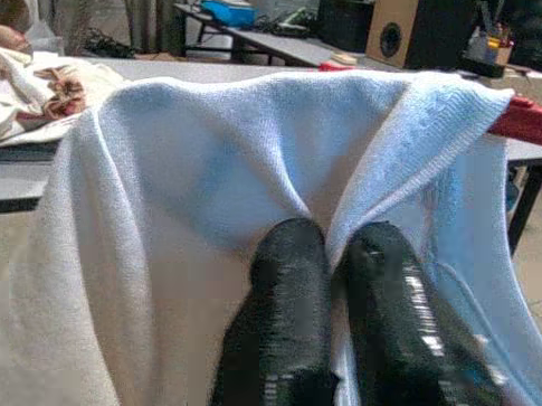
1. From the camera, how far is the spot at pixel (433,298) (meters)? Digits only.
0.067
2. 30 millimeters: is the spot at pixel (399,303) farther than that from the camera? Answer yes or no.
Yes
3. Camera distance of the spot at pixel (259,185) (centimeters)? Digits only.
10.1
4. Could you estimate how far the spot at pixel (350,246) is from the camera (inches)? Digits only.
3.4
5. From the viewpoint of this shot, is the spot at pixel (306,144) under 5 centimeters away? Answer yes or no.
No
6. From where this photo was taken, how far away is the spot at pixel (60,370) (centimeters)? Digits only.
10.5
